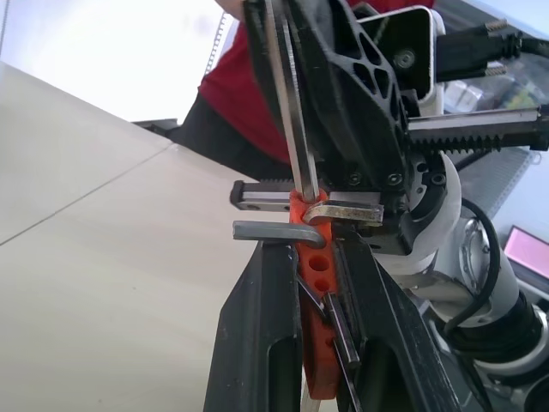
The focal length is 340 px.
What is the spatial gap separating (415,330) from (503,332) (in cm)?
23.0

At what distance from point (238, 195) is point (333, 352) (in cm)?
7.3

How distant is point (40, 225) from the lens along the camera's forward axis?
0.307 meters

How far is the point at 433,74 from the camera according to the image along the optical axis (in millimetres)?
129

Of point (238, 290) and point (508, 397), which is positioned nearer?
point (238, 290)

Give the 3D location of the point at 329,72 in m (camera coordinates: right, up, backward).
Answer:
(0.012, 0.030, -0.074)

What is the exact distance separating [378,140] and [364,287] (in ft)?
0.148

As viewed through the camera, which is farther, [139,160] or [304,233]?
[139,160]

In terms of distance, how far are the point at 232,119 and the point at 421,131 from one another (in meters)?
0.699

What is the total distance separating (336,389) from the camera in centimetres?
6.7

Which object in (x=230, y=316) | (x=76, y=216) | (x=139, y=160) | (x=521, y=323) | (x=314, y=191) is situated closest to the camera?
(x=230, y=316)

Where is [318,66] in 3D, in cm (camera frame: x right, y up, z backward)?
(0.9, 3.1, -7.3)

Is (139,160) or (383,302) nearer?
(383,302)

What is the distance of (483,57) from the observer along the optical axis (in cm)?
12.8

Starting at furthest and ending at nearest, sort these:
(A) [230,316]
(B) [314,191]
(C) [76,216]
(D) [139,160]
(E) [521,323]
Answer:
(D) [139,160] > (C) [76,216] > (E) [521,323] > (B) [314,191] > (A) [230,316]

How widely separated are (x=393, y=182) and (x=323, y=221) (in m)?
0.033

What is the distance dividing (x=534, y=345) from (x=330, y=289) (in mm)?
248

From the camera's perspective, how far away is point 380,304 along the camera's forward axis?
0.064 metres

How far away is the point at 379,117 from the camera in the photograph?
0.088m

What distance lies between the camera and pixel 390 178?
0.342ft

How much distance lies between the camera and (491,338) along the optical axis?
0.781 feet

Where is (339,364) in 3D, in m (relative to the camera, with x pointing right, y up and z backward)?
(0.012, -0.030, -0.063)

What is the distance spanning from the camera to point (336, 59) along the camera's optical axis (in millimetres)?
75
